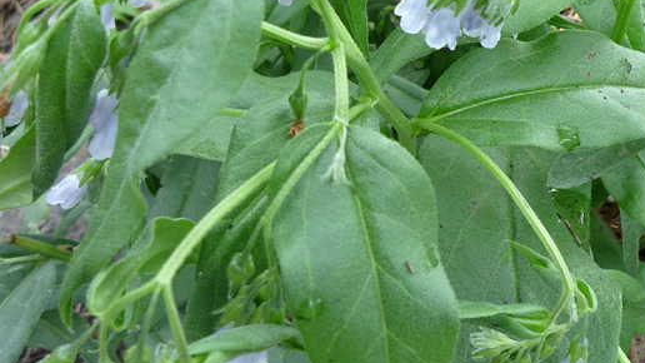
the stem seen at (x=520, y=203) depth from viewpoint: 34.7cm.
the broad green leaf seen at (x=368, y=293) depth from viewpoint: 31.3cm.
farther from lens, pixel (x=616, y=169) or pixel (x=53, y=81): Pixel (x=616, y=169).
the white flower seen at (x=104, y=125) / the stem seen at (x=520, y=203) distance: 12.1cm.
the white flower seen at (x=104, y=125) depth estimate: 32.0cm.
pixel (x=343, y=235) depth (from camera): 31.1cm.
